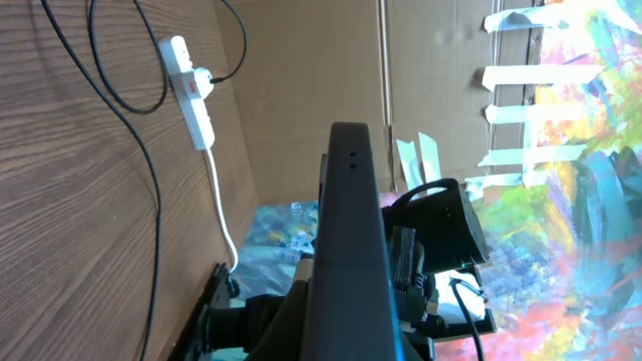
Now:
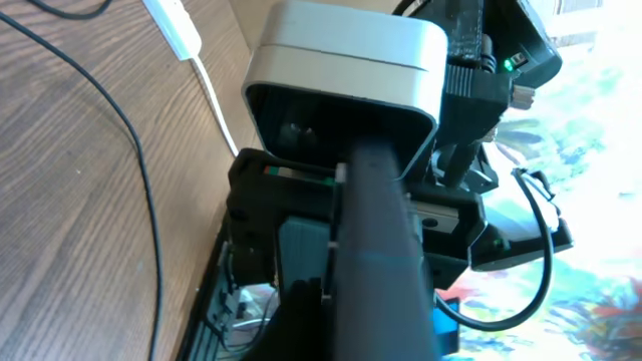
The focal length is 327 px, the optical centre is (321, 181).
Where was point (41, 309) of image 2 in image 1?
[66, 318]
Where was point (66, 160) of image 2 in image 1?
[110, 207]
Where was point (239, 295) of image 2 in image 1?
[210, 356]
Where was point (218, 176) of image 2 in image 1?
[207, 247]
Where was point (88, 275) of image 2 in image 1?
[101, 301]
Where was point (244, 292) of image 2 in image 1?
[216, 354]
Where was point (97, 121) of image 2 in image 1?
[135, 183]
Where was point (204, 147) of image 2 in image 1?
[201, 220]
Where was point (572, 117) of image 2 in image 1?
[515, 232]
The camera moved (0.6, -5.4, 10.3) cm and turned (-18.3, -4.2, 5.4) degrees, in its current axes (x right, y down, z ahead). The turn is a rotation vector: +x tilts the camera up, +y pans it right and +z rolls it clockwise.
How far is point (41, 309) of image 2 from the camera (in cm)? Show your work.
Match in image 1: (66, 318)
Lens distortion: small
With the camera's turn undone = (66, 318) rotated by (18.3, 4.2, -5.4) degrees = (128, 222)
Parallax in x = 128 − 41 = 87 px
Pixels from centre = 128 − 321 = -193 px
Depth = (focal length × move right − pixels from centre × move ahead) ÷ parallax = (327 × 0.6 − (-193) × 10.3) ÷ 87 = (196.2 − (-1987.9)) ÷ 87 = 2184.1 ÷ 87 = 25.1 cm
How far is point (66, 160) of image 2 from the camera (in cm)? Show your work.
Match in image 1: (110, 207)
Lens distortion: small
With the camera's turn undone = (110, 207) rotated by (18.3, 4.2, -5.4) degrees = (138, 121)
Parallax in x = 138 − 66 = 72 px
Pixels from centre = 138 − 321 = -183 px
Depth = (focal length × move right − pixels from centre × move ahead) ÷ parallax = (327 × 0.6 − (-183) × 10.3) ÷ 72 = (196.2 − (-1884.9)) ÷ 72 = 2081.1 ÷ 72 = 28.9 cm
